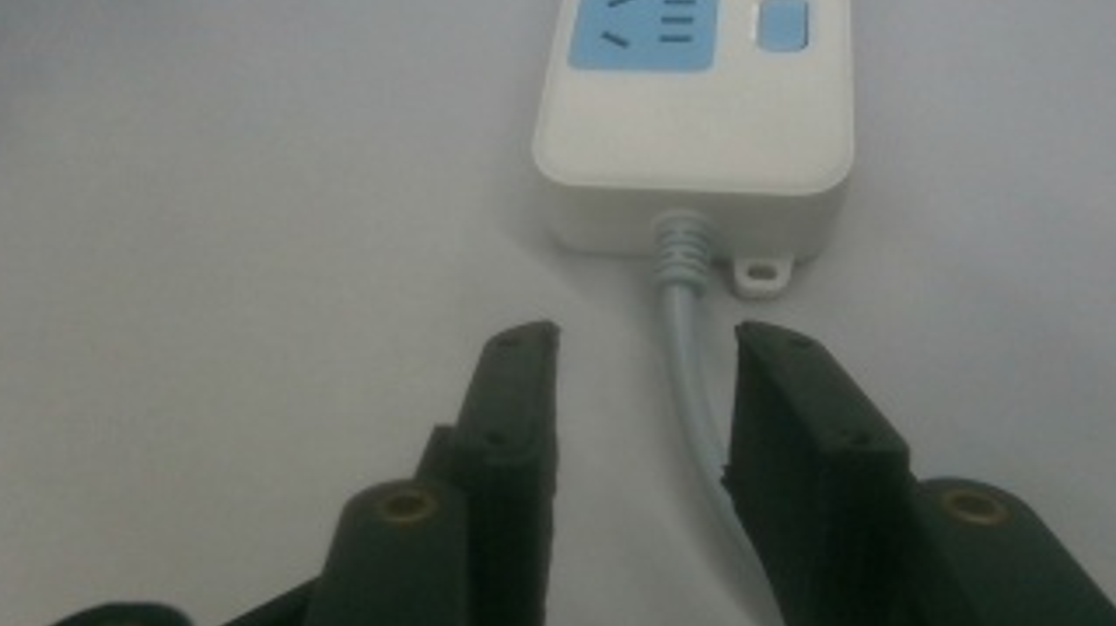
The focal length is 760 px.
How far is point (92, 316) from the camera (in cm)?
19.9
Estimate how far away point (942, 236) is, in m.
0.183
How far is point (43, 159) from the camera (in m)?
0.226
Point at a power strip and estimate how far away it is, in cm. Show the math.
Position in the image: (697, 106)
Edges: (544, 104), (851, 104)
Apparent size = 851 − 544 = 307 px
True size ≈ 6.9 cm
Distance from the camera = focal length × true size / apparent size = 760 × 6.9 / 307 = 17.1 cm
